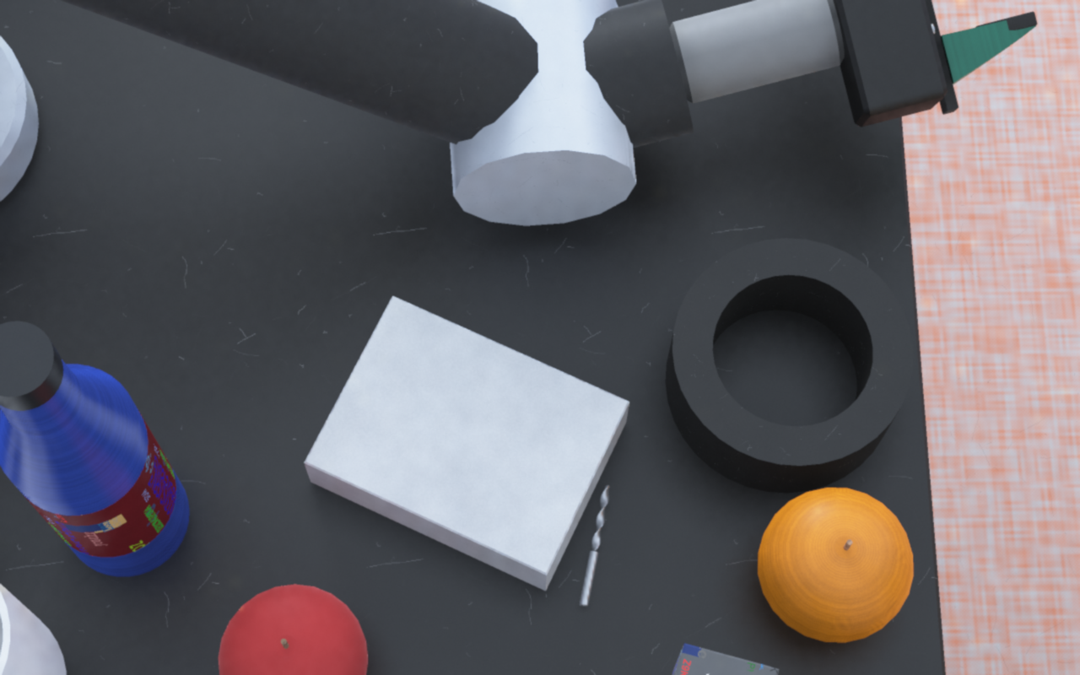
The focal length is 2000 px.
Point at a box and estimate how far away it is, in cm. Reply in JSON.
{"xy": [467, 442], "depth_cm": 94.2}
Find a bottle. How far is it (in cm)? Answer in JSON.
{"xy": [86, 457], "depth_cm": 80.8}
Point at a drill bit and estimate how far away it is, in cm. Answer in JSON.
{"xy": [593, 552], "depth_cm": 95.6}
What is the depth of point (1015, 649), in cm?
167.9
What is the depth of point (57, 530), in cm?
88.6
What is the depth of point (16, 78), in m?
1.004
